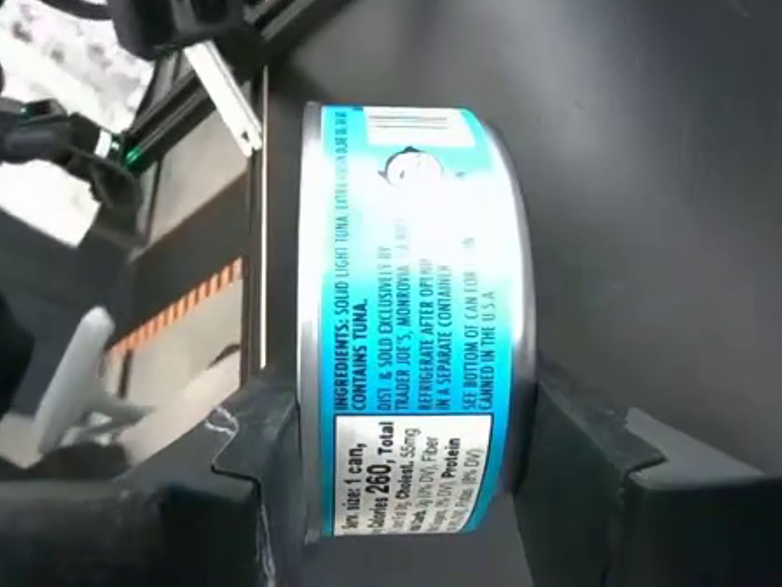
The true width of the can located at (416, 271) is 0.034 m.
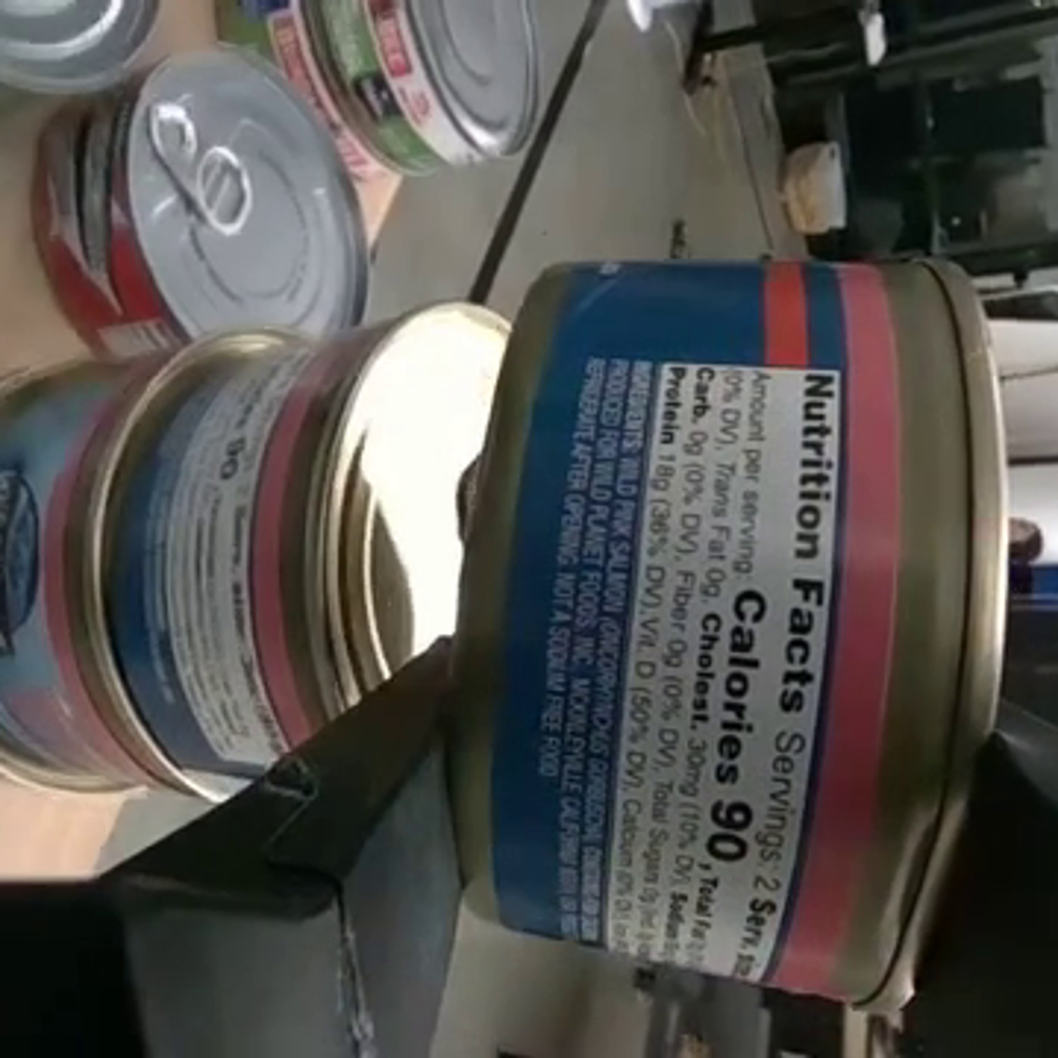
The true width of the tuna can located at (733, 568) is 0.046 m.
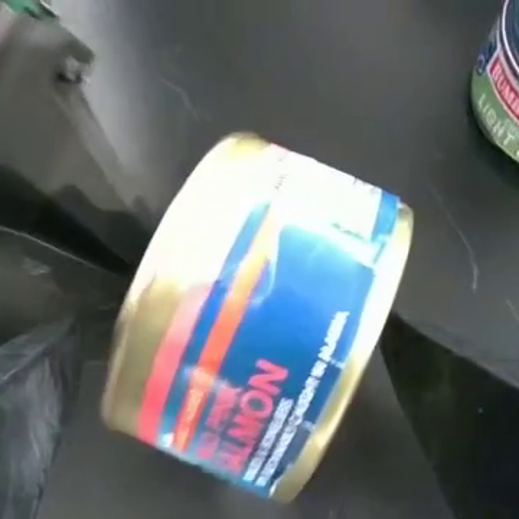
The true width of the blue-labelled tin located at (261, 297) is 0.046 m.
